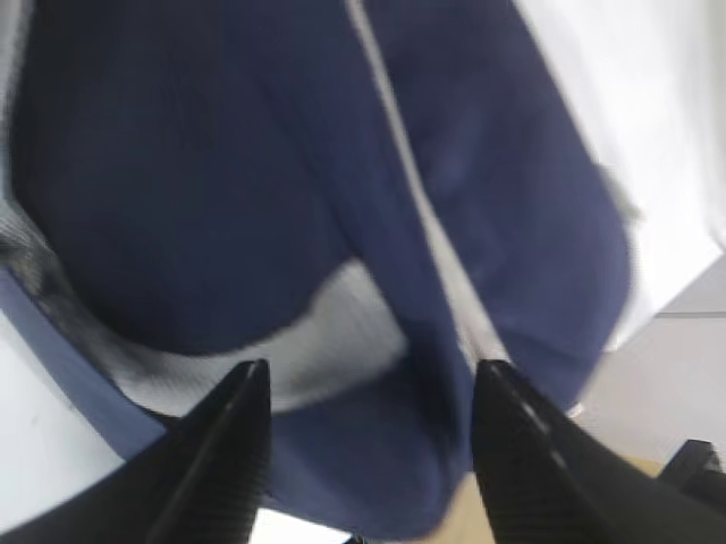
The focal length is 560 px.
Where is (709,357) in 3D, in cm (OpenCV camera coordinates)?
(62.7, 18.9, 102.1)

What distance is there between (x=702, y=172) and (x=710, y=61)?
13.4cm

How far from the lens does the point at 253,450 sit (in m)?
0.103

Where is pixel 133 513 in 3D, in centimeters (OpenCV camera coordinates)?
(-2.7, 3.0, 6.5)

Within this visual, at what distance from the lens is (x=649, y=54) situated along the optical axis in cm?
55.7

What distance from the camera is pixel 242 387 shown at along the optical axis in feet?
0.331

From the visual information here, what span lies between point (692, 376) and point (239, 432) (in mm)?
1202

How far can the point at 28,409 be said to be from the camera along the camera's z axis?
0.834ft

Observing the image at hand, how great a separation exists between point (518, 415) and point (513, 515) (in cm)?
1.8

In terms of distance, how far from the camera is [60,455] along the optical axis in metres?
0.259

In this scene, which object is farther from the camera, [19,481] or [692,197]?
[692,197]

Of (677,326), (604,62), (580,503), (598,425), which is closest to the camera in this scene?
(580,503)

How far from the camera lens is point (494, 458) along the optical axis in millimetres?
104

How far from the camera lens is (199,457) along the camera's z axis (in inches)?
3.12

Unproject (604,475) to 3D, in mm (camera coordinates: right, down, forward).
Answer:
(32, 30, 76)

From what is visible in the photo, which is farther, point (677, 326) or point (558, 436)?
point (677, 326)

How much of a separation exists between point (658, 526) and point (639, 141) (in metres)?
0.543

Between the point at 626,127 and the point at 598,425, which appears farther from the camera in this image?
the point at 598,425

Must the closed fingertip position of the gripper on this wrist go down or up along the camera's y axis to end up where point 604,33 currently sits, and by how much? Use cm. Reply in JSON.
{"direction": "up", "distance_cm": 23.9}

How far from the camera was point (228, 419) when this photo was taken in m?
0.090

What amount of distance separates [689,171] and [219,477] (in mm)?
620

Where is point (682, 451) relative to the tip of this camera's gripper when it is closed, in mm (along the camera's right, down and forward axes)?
(311, 160, 434)

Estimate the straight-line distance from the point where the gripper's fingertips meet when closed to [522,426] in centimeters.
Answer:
3.8

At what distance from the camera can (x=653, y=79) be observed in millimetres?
558

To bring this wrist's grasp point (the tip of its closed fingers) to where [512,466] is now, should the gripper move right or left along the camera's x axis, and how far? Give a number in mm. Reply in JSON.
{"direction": "right", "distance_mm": 22}

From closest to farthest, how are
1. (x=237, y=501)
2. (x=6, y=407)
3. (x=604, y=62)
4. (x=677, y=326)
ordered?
(x=237, y=501) → (x=6, y=407) → (x=604, y=62) → (x=677, y=326)

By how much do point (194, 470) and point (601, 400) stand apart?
143.2cm
